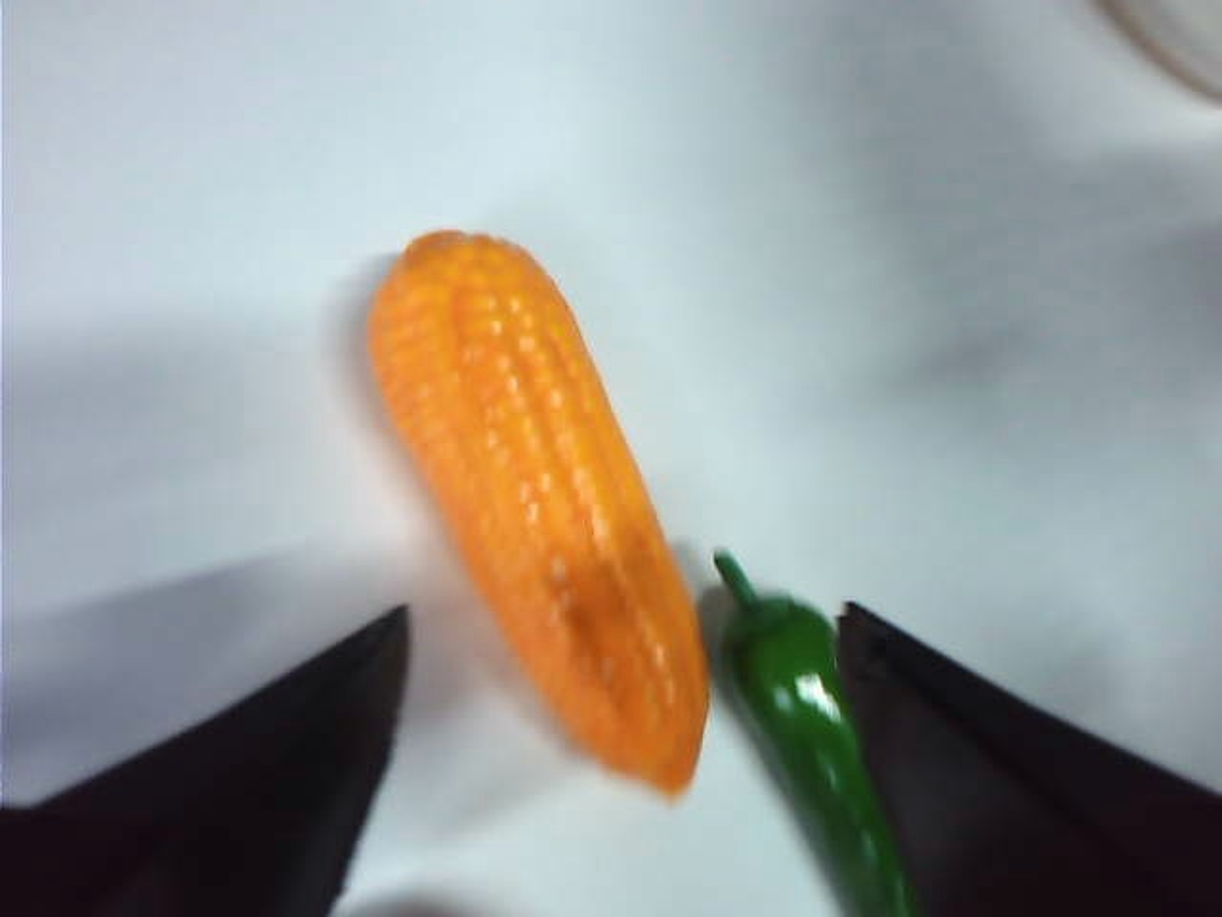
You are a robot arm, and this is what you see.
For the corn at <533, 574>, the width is 1.8 inches.
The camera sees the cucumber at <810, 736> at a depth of 8.2 inches.
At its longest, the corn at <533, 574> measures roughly 5.6 inches.
